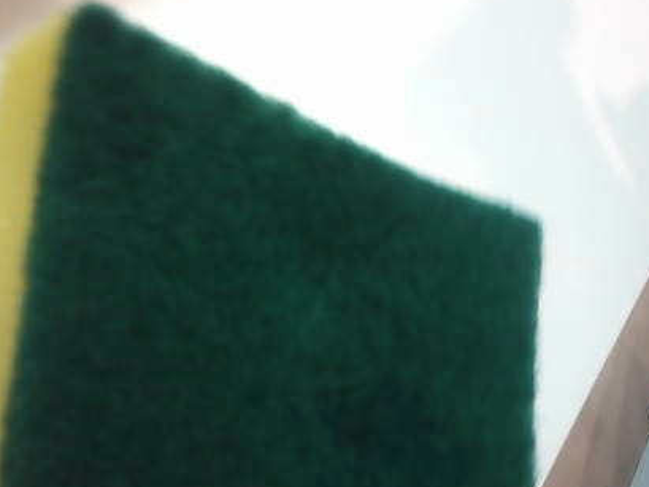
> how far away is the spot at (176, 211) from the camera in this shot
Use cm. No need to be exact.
Around 10 centimeters
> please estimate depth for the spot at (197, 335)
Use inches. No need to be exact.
Around 4 inches
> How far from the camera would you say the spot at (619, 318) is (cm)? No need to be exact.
Around 23 centimeters
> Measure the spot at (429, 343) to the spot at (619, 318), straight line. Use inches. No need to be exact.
Around 5 inches
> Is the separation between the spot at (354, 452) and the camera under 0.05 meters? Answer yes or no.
No
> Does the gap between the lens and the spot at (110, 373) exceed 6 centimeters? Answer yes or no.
Yes
